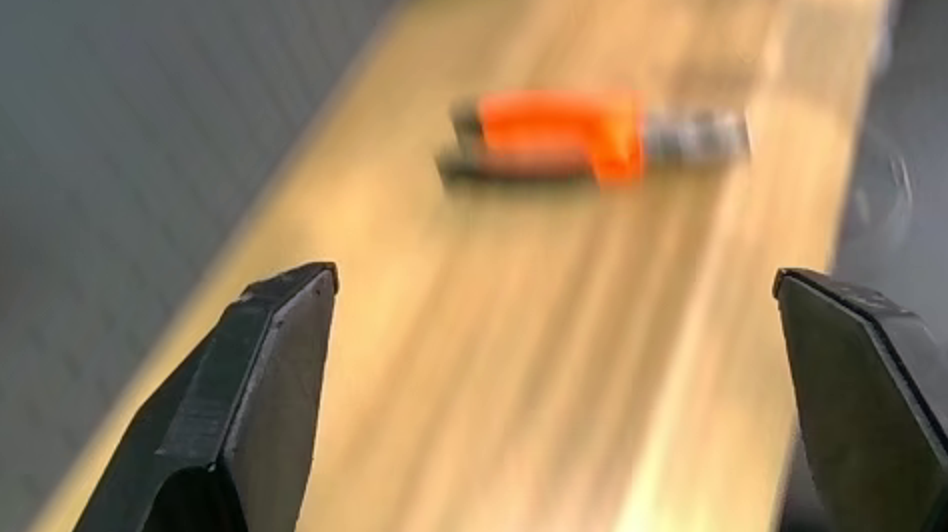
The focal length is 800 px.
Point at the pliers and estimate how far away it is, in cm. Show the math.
Pixel: (519, 139)
Opposite edges: (457, 138), (747, 138)
Span in the image = 747 - 457 = 290 px
Physical span ≈ 15.0 cm
Depth = focal length × physical span / span in the image = 800 × 15.0 / 290 = 41.4 cm
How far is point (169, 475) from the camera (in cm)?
8.1
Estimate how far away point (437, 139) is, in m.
0.435
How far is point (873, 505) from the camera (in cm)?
9.1
